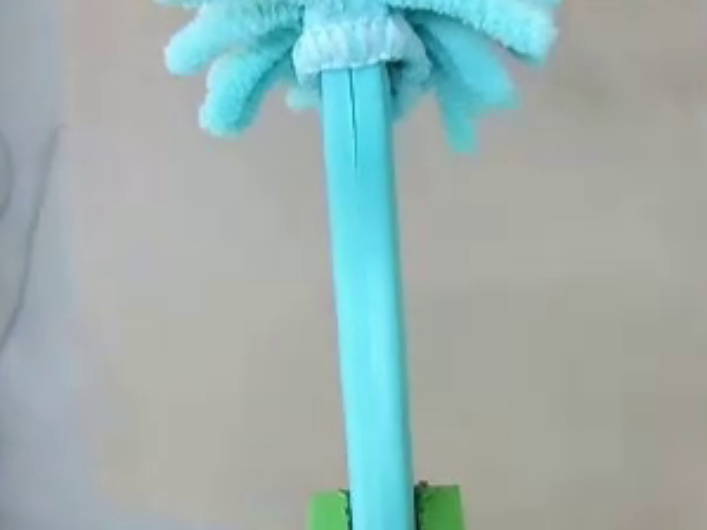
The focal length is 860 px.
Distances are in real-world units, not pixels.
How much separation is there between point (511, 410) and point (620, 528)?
0.111 metres

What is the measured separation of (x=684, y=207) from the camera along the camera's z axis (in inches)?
19.95

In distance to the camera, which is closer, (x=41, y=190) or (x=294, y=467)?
(x=294, y=467)

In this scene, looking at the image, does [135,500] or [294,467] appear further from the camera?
[135,500]

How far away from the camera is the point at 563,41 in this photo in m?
0.527

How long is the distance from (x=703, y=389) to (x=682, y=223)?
0.346 feet

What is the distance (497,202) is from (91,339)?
14.47 inches

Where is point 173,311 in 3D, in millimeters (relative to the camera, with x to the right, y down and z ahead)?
(-142, 36, 669)

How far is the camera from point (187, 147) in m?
0.648

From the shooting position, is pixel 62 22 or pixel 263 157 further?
pixel 62 22

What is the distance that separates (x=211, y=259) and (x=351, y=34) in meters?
0.536

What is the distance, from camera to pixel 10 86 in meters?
1.876

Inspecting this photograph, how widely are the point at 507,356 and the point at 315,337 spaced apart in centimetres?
14.2

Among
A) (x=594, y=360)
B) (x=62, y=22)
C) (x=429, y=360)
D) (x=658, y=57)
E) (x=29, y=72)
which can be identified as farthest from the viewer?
(x=29, y=72)

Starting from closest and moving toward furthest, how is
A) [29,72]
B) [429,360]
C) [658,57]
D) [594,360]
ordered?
[658,57]
[594,360]
[429,360]
[29,72]

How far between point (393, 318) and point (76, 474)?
1954 millimetres

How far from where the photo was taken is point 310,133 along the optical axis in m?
0.604

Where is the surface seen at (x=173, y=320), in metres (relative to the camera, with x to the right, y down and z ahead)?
(-0.142, 0.044, 0.670)

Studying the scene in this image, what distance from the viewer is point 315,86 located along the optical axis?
0.135 meters

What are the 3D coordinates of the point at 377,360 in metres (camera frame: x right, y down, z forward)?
(0.004, 0.014, 0.128)

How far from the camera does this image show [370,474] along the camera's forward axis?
12.6cm

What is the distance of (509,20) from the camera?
12.8cm

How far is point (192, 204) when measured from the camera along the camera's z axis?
0.651m
